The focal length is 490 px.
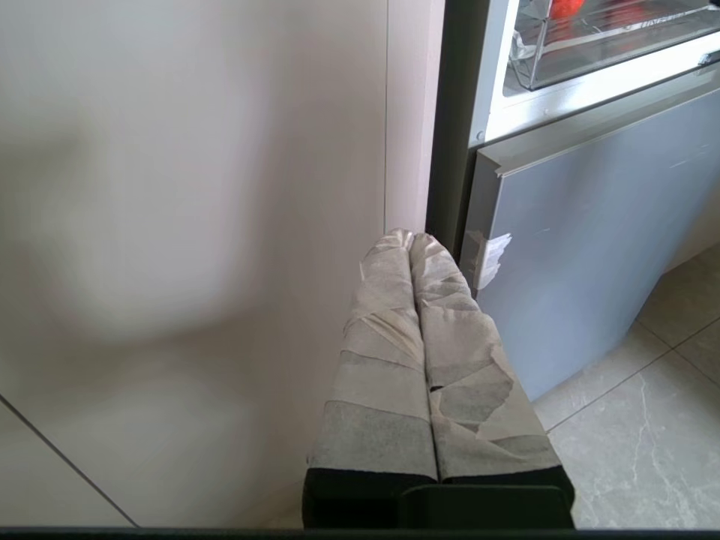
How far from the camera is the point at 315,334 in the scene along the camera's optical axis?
2.162 feet

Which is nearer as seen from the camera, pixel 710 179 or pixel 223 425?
pixel 223 425

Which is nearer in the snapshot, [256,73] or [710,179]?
[256,73]

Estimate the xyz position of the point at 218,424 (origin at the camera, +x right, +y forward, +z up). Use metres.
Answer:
(-0.192, 0.660, -0.211)

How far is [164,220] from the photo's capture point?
429 mm

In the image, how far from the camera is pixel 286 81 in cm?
41.5

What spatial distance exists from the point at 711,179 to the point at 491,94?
23.50 inches

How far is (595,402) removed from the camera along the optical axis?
1.196m

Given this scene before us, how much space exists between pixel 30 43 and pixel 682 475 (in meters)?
1.355

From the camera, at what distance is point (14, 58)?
306mm

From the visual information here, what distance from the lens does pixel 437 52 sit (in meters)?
0.492

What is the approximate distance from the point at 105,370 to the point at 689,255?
4.967 feet

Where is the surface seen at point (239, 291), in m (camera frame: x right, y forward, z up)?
(-0.131, 0.531, -0.023)

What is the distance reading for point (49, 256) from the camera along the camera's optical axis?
38.9 centimetres

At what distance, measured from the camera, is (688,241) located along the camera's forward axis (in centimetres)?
128.5

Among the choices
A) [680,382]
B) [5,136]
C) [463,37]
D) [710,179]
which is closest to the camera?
[5,136]

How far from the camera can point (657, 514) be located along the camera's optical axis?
102.6 centimetres

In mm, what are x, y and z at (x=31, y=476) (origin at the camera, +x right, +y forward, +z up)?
(-353, 520, -222)

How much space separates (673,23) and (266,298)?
0.694 metres

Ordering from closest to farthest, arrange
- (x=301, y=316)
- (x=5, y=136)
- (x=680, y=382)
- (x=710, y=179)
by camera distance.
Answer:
(x=5, y=136) → (x=301, y=316) → (x=710, y=179) → (x=680, y=382)

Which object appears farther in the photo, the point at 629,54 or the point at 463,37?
the point at 629,54

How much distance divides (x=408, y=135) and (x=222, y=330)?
0.300 meters

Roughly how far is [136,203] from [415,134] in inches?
11.70
